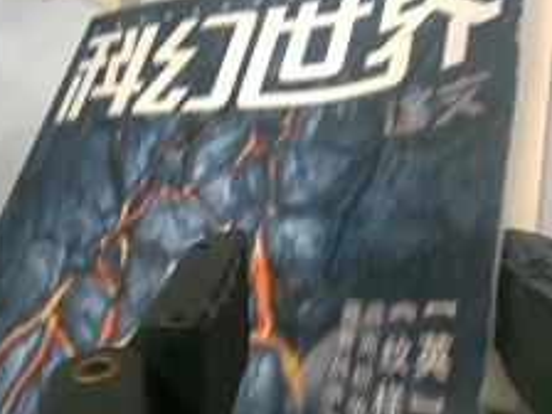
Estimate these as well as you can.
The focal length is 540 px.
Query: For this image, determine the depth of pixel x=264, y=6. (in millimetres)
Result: Maybe 193 mm.
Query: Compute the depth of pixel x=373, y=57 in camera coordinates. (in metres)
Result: 0.144 m or so.
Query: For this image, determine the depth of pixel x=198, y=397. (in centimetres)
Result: Pixel x=198, y=397 sits about 7.0 cm away.
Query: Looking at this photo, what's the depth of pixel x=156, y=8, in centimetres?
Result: Close to 22.8 cm.
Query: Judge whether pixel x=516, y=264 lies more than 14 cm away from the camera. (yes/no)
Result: no
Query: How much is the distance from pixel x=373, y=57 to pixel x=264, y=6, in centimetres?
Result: Estimated: 6.4 cm.
